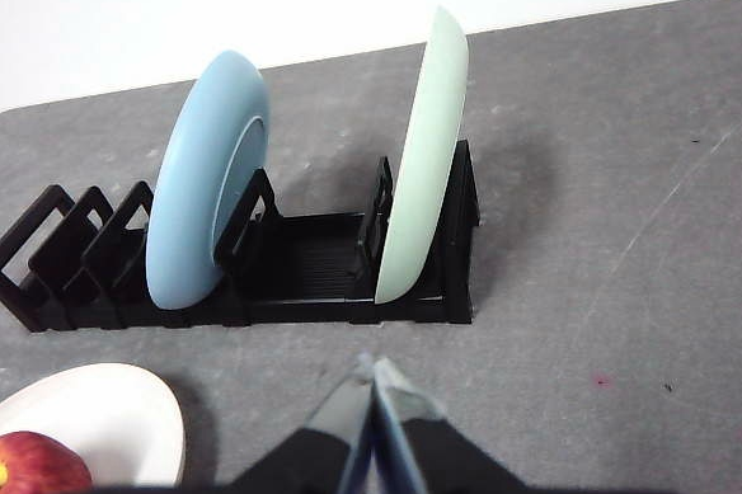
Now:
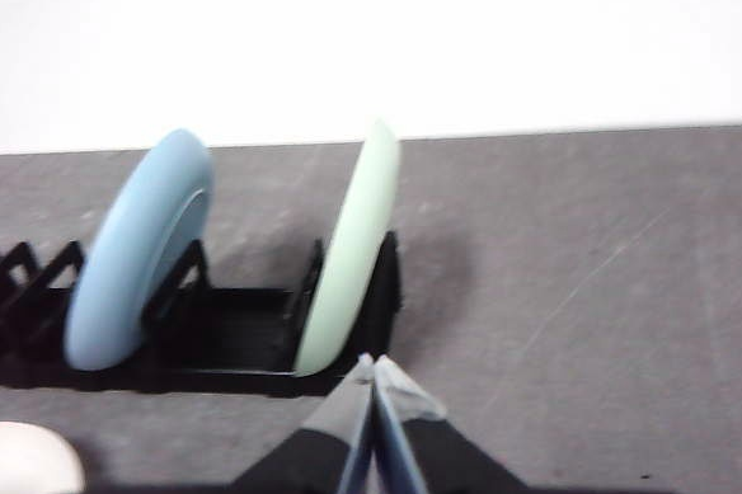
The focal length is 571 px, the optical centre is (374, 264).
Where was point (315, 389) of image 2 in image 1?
[397, 315]
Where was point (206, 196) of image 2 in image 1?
[263, 122]
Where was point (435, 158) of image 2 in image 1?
[504, 52]
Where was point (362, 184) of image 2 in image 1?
[432, 89]
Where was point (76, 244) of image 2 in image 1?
[144, 184]
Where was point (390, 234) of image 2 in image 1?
[462, 143]
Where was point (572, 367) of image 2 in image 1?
[678, 272]
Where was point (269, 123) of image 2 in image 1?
[321, 35]
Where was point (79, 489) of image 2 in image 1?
[179, 423]
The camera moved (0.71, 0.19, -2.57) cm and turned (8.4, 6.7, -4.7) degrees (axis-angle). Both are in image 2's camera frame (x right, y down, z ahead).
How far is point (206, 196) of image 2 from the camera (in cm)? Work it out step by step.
Same point in image 1: (263, 122)
Lens distortion: small
Corrected for the turn = (263, 122) rotated by (-8.4, -6.7, 4.7) degrees = (204, 194)
Parallax in x = 204 - 206 = -2 px, too small to triangulate
Depth by eye ≈ 46.8 cm
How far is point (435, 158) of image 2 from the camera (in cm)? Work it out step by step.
Same point in image 1: (504, 52)
Lens distortion: small
Corrected for the turn = (504, 52) rotated by (-8.4, -6.7, 4.7) degrees = (444, 154)
Parallax in x = 444 - 435 = 9 px, too small to triangulate
Depth by eye ≈ 74.6 cm
